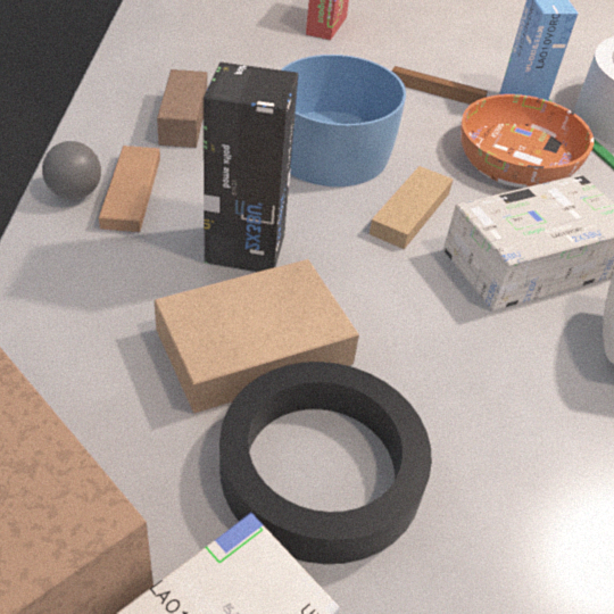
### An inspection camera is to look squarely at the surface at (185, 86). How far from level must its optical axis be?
90°

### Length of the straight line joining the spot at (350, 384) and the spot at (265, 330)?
5.7 cm

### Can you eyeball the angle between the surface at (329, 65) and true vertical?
0°

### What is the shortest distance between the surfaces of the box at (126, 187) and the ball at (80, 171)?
0.7 cm

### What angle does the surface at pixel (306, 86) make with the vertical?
2°

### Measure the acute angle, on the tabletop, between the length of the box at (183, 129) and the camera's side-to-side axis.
88°

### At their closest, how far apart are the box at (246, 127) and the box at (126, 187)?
4.9 cm

